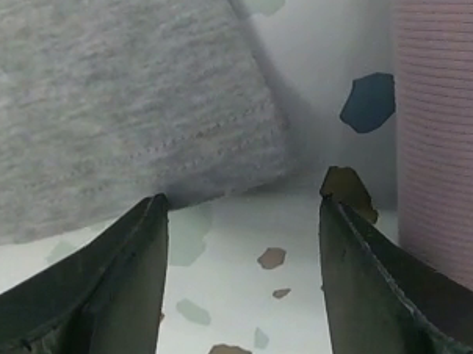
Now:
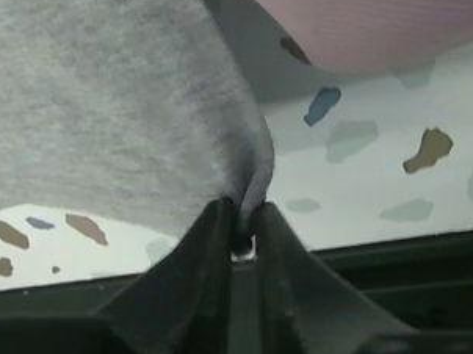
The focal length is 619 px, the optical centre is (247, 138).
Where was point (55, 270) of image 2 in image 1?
out of view
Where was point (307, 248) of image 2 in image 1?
on the gripper
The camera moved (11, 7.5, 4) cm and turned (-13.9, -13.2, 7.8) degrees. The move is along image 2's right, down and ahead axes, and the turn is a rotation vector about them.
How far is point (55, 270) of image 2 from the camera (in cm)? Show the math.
In image 1: out of view, so can't triangulate
Depth by eye ≈ 27.2 cm
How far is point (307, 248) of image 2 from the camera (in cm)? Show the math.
In image 1: it moves with the camera, so can't triangulate
Depth by eye ≈ 10.7 cm
